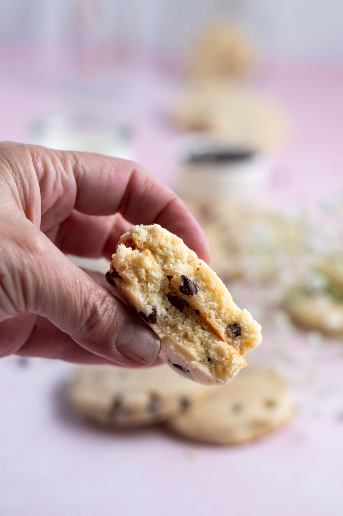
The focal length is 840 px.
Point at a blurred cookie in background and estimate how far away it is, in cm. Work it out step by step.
Position in the image: (130, 394)
Edge pixels: (68, 394), (200, 394)
Size in the image = 200 - 68 = 132 px
Real size ≈ 6.8 cm
Depth = focal length · real size / size in the image = 840 · 6.8 / 132 = 43.3 cm
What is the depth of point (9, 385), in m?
0.47
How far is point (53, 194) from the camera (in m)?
0.37
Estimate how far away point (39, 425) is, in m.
0.44
